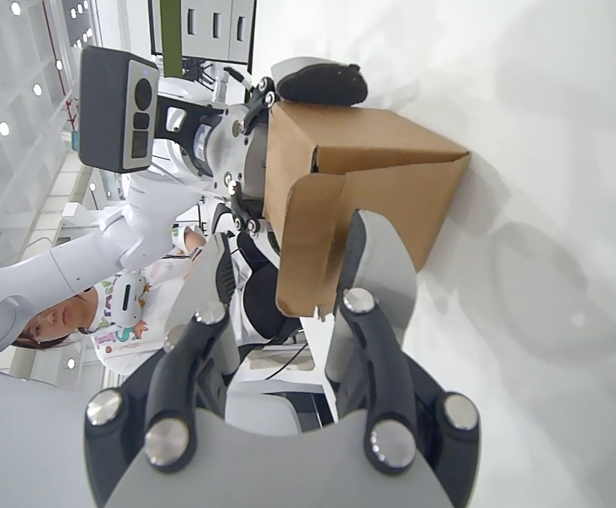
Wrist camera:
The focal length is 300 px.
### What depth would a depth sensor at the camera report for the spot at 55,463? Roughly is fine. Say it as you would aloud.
thirty-three centimetres

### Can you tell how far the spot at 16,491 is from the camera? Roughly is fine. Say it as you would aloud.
twenty-nine centimetres

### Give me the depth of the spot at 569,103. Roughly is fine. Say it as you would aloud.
ten centimetres

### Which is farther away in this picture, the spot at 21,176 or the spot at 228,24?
the spot at 21,176

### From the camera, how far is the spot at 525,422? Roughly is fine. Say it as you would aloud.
thirteen centimetres

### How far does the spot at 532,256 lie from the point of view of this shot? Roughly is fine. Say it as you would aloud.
twelve centimetres

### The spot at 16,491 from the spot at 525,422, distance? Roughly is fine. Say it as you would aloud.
forty-seven centimetres

